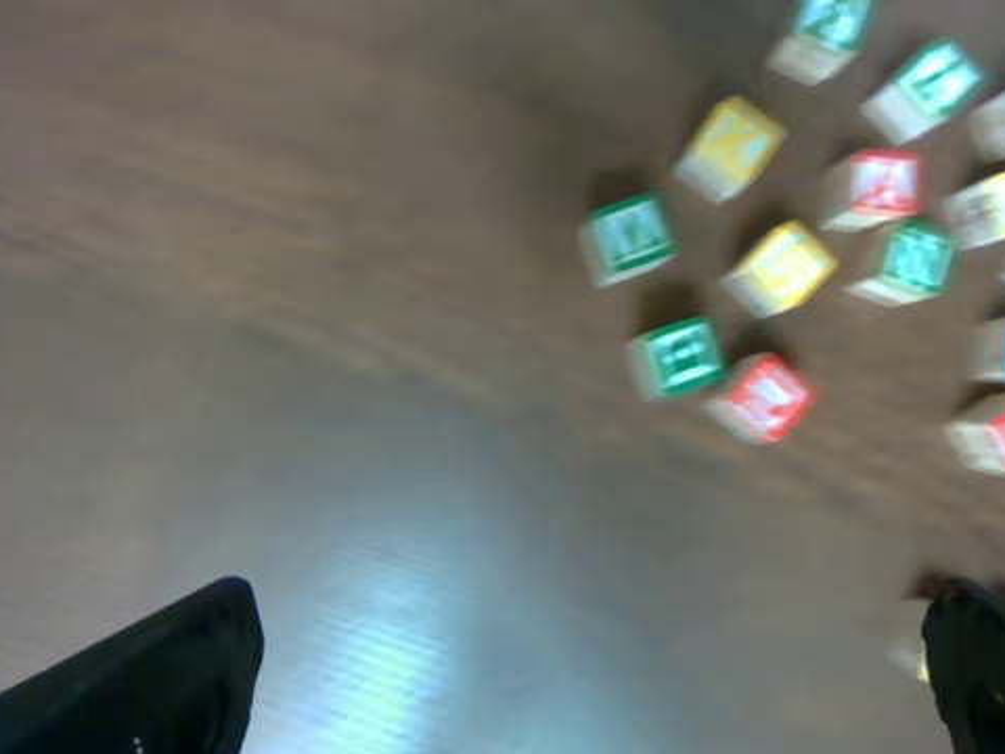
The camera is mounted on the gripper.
Hit the wooden block at [738, 139] sideways toward the farthest side edge of the frame. Which way is that, right or left?
[A] right
[B] left
B
If x were measured rightward from the left edge, which of the wooden block at [738, 139] and the image centre would have the higher x, the centre or the object?
[A] the centre
[B] the object
B
If the screen darkens row by row starting at the bottom, which of the red-bordered cube at [765, 398] or the green block at [631, 244] goes dark first?
[A] the red-bordered cube
[B] the green block
A
Cropping slivers off the image's lower edge, which object is lost sooner, the green block at [631, 244] or the red-bordered cube at [765, 398]?
[A] the red-bordered cube
[B] the green block
A
